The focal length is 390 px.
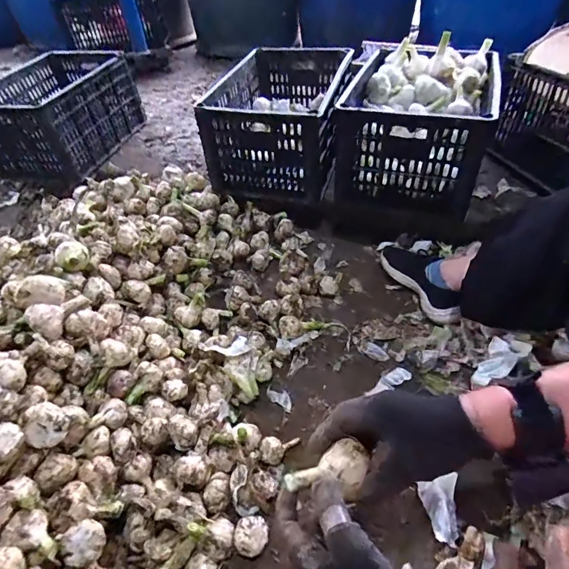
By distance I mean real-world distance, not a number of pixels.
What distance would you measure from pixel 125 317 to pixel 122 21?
1528 millimetres

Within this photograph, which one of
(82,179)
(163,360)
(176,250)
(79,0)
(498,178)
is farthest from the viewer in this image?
(79,0)

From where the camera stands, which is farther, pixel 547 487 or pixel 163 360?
pixel 163 360

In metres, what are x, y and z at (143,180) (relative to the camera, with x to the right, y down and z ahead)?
(-0.361, -0.266, 0.989)

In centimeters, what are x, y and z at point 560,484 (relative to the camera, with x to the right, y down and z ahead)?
(22.5, 16.3, 31.5)

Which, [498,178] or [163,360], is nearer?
[163,360]

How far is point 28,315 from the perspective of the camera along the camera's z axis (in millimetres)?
576

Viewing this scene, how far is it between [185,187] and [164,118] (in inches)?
22.38

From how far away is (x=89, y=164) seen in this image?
1.142m

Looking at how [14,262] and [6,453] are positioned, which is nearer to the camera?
[6,453]

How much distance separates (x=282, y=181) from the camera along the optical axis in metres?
0.944

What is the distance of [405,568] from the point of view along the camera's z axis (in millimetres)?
514

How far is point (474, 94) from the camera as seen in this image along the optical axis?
883 millimetres

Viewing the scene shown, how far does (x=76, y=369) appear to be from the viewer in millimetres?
595

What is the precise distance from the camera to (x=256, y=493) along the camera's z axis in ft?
1.813

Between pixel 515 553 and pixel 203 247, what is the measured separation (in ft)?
2.359

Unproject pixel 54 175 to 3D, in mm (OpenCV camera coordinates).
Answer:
(-667, -315, 1119)

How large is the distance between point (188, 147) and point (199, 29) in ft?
4.350

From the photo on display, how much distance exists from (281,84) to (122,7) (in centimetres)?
91.5

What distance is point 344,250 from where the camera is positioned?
98.3cm

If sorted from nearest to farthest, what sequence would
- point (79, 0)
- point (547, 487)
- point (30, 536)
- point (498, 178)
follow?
point (547, 487) < point (30, 536) < point (498, 178) < point (79, 0)

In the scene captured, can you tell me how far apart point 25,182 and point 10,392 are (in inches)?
34.99

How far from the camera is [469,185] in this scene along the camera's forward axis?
81.0cm
